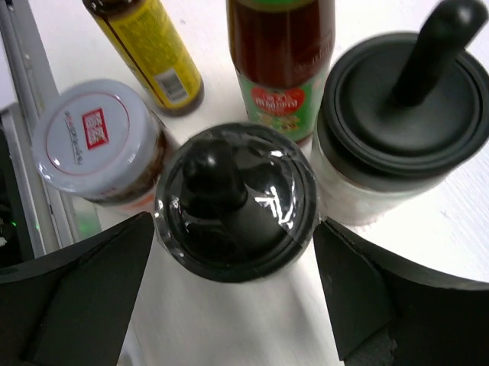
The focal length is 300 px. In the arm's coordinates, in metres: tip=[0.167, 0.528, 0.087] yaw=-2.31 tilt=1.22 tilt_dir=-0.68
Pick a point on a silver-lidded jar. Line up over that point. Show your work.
Silver-lidded jar: pixel (95, 140)
Spot straight below the gripper: (232, 220)
Offset right in the image ≈ -0.059 m
Offset up in the image ≈ 0.032 m
Image right, in the arm's axes = (cos(yaw), sin(yaw)) = (cos(-2.31), sin(-2.31)) = (-0.674, -0.739)
Image up, in the arm's axes = (-sin(yaw), cos(yaw)) = (0.739, -0.674)
Move = offset right * image right + offset up * image up = -0.059 * (-0.674, -0.739) + 0.032 * (0.739, -0.674) = (0.063, 0.022) m
Goal = tip + move = (0.167, 0.528) + (0.063, 0.022) = (0.230, 0.550) m
Length of the move = sqrt(0.063^2 + 0.022^2) = 0.067 m
Lined up before the move (within 0.02 m)? 0.067 >= 0.02, so no
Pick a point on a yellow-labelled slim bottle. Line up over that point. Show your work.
Yellow-labelled slim bottle: pixel (149, 49)
Spot straight below the gripper: (232, 220)
Offset right in the image ≈ -0.049 m
Offset up in the image ≈ 0.100 m
Image right, in the arm's axes = (cos(yaw), sin(yaw)) = (cos(-2.31), sin(-2.31)) = (-0.674, -0.739)
Image up, in the arm's axes = (-sin(yaw), cos(yaw)) = (0.739, -0.674)
Move = offset right * image right + offset up * image up = -0.049 * (-0.674, -0.739) + 0.100 * (0.739, -0.674) = (0.107, -0.031) m
Goal = tip + move = (0.167, 0.528) + (0.107, -0.031) = (0.274, 0.497) m
Length of the move = sqrt(0.107^2 + (-0.031)^2) = 0.111 m
Lined up before the move (within 0.02 m)? 0.111 >= 0.02, so no
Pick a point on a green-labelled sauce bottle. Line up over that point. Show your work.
Green-labelled sauce bottle: pixel (279, 53)
Spot straight below the gripper: (232, 220)
Offset right in the image ≈ 0.026 m
Offset up in the image ≈ 0.062 m
Image right, in the arm's axes = (cos(yaw), sin(yaw)) = (cos(-2.31), sin(-2.31)) = (-0.674, -0.739)
Image up, in the arm's axes = (-sin(yaw), cos(yaw)) = (0.739, -0.674)
Move = offset right * image right + offset up * image up = 0.026 * (-0.674, -0.739) + 0.062 * (0.739, -0.674) = (0.028, -0.061) m
Goal = tip + move = (0.167, 0.528) + (0.028, -0.061) = (0.195, 0.467) m
Length of the move = sqrt(0.028^2 + (-0.061)^2) = 0.067 m
Lined up before the move (within 0.02 m)? 0.067 >= 0.02, so no
